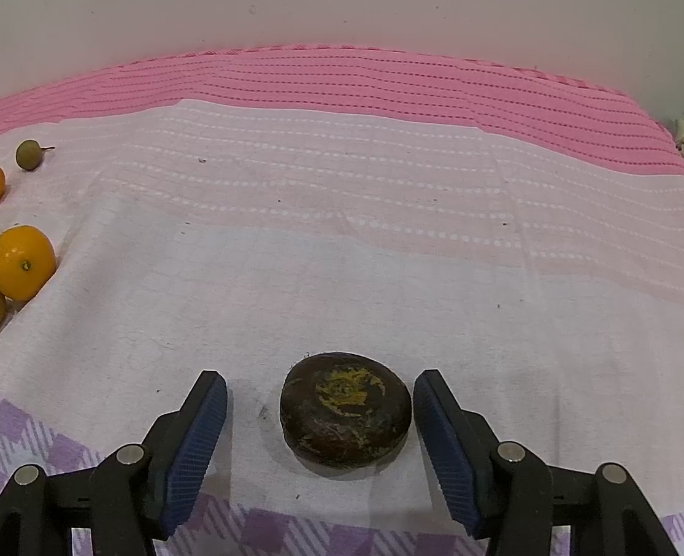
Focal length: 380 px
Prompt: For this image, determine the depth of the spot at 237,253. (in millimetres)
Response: 159

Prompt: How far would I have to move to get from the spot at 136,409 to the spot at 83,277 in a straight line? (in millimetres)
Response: 65

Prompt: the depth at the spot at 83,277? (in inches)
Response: 5.3

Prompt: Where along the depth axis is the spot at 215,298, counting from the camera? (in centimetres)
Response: 14.3

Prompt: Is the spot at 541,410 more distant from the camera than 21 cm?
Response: no

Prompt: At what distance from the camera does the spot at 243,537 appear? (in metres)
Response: 0.090

